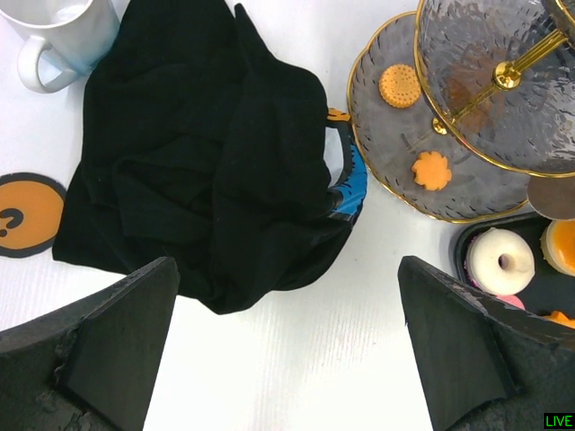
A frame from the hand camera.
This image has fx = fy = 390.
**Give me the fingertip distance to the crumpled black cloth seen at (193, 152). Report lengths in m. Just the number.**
0.228

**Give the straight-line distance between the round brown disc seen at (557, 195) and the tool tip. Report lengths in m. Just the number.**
0.318

